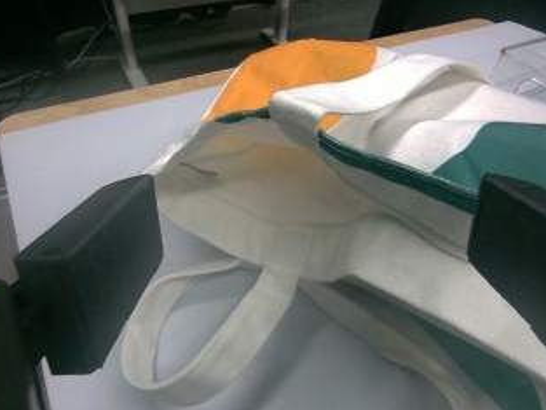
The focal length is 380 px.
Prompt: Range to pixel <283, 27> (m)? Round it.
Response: 1.94

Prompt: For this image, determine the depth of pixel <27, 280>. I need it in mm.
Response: 66

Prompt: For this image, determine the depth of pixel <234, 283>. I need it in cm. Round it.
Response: 26

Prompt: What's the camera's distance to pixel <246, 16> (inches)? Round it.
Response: 90

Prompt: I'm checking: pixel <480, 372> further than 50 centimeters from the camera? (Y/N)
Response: N

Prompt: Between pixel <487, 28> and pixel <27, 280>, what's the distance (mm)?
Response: 772

